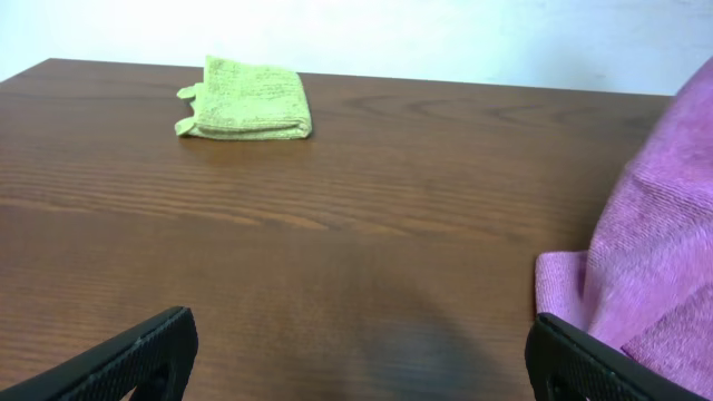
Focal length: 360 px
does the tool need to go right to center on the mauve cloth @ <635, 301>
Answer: Yes.
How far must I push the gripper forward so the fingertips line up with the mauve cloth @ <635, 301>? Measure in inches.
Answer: 3.9
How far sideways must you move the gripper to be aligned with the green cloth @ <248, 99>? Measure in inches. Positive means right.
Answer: -5.3
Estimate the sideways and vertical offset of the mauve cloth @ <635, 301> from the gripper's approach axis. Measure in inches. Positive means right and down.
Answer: [6.7, 3.1]
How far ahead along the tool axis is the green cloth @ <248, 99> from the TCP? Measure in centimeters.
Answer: 37.6
